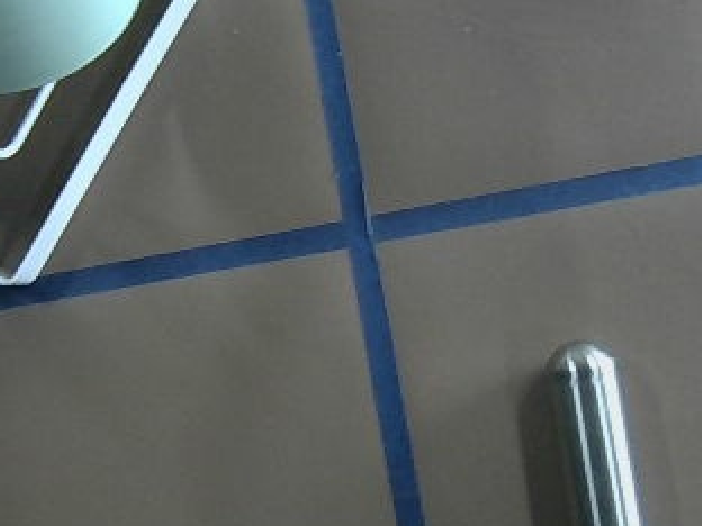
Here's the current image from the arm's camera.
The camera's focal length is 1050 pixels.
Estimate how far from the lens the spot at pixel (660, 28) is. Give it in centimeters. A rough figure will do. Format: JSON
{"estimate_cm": 35}

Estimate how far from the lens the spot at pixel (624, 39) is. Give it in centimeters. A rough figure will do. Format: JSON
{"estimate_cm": 35}

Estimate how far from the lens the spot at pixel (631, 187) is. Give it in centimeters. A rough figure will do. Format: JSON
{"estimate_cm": 35}

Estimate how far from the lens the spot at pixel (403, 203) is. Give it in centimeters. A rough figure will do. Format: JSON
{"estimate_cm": 36}

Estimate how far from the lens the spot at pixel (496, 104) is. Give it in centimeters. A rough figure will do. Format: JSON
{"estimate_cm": 36}

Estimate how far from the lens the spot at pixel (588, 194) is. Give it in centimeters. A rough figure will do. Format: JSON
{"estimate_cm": 35}

